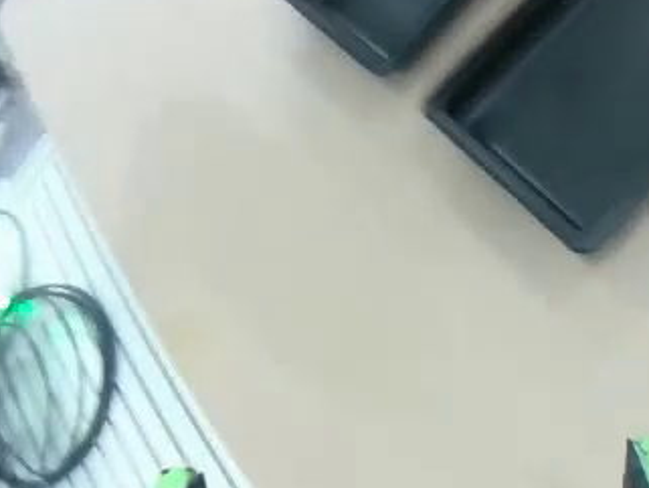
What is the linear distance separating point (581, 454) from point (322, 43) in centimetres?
33.1

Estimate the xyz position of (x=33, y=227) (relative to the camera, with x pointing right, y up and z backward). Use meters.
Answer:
(-0.371, 0.023, -0.884)

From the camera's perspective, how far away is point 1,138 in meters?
2.485

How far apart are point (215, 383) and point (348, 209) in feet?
0.478

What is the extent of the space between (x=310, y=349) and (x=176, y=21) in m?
0.330

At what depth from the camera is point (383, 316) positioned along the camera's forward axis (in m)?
0.428

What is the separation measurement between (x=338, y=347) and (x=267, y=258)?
85 mm

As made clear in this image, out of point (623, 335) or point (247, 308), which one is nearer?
point (623, 335)

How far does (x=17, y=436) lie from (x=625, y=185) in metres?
0.737

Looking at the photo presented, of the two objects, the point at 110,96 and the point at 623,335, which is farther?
the point at 110,96

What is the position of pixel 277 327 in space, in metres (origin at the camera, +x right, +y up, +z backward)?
(-0.030, -0.052, -0.466)

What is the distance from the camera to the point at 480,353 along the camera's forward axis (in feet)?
1.275

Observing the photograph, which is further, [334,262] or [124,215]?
[124,215]

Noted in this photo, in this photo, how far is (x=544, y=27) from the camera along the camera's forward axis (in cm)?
41.6

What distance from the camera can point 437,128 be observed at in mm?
444

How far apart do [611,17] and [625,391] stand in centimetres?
22.0

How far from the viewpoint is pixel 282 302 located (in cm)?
47.0

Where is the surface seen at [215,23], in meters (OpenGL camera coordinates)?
(-0.094, 0.181, -0.588)

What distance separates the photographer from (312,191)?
482 mm

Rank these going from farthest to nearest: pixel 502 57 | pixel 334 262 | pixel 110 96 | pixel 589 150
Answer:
pixel 110 96 → pixel 334 262 → pixel 502 57 → pixel 589 150

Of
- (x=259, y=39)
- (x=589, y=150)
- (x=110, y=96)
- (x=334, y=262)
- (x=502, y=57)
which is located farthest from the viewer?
(x=110, y=96)

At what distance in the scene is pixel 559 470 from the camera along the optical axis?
0.347 meters

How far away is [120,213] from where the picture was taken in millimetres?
583
